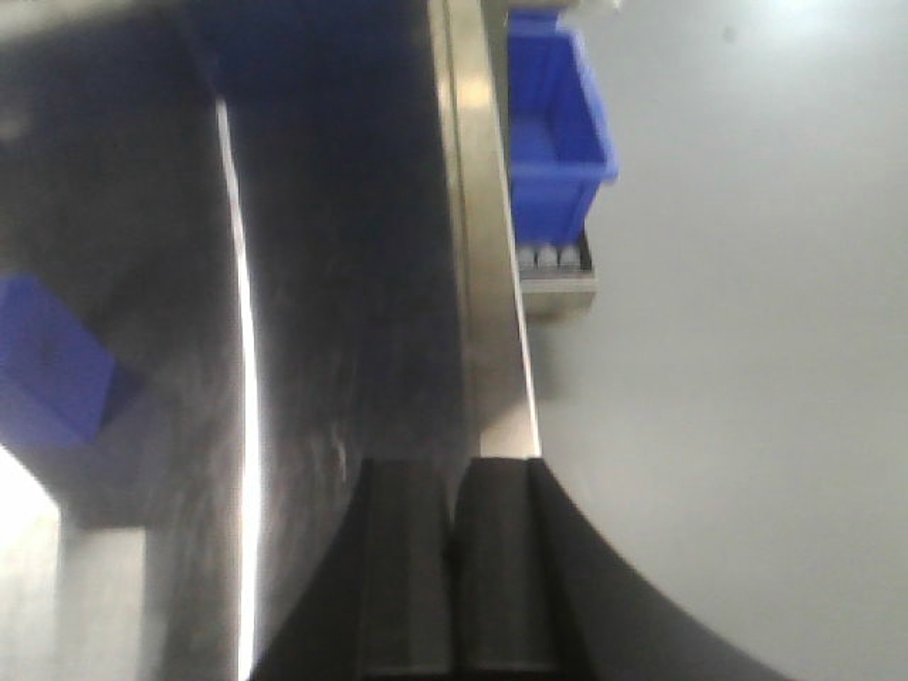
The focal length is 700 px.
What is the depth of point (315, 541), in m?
0.263
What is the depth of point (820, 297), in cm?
126.9
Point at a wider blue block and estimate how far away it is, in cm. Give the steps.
Location: (54, 368)
Edges: (57, 298), (57, 444)
Size in the image = 444 - 298 = 146 px
True size ≈ 6.3 cm
Depth = focal length · true size / size in the image = 700 · 6.3 / 146 = 30.2 cm
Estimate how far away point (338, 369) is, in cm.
30.7
